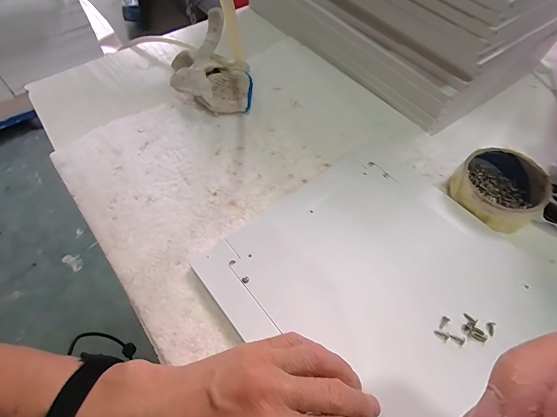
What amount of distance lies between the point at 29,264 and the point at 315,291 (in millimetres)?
1375

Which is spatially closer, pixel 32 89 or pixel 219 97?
pixel 219 97

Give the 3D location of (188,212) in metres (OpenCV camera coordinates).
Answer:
(-0.097, 0.004, 0.361)

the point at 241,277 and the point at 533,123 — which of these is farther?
the point at 533,123

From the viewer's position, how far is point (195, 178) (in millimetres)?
390

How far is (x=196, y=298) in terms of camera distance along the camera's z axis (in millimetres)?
309

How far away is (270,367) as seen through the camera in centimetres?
22.1

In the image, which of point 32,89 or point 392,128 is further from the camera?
point 32,89

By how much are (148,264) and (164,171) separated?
0.383ft

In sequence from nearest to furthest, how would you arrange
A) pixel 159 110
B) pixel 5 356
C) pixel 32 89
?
pixel 5 356 < pixel 159 110 < pixel 32 89

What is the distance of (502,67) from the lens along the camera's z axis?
0.42 meters

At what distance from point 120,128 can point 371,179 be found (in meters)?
0.32

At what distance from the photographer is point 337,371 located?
0.23 metres

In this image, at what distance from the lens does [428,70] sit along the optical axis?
0.41 metres

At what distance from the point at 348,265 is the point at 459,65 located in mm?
258

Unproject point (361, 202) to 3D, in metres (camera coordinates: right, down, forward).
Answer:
(0.090, -0.007, 0.361)

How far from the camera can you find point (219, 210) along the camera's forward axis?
364 millimetres

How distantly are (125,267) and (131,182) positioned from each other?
4.16 inches

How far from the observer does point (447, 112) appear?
0.41 metres

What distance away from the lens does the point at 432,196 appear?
1.174 feet

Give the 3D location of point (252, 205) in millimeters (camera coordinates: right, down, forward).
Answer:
(-28, -4, 365)

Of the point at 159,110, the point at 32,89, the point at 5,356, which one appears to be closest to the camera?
the point at 5,356

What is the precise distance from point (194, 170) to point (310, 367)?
25.8cm
